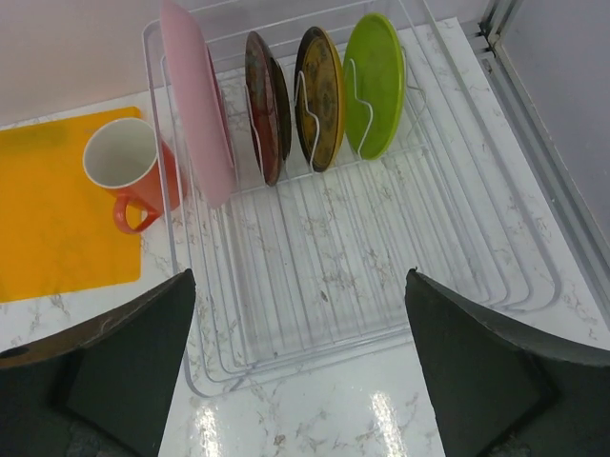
Of the two objects the orange cup and the dark red floral plate at (x=262, y=105), which is at the greater distance from the gripper's fingertips?
Answer: orange cup
Tell me the name of whichever is farther from the gripper's fingertips, the pink plate at (x=196, y=109) or the lime green plate at (x=374, y=80).
Answer: lime green plate
Seen from the wrist camera, is moving the yellow-gold plate at (x=318, y=96) toward the orange cup a move to the right or to the left?
Answer: left
Ignoring horizontal offset, is the orange cup down or up from the yellow-gold plate at (x=318, y=96) in the frame?
Answer: down
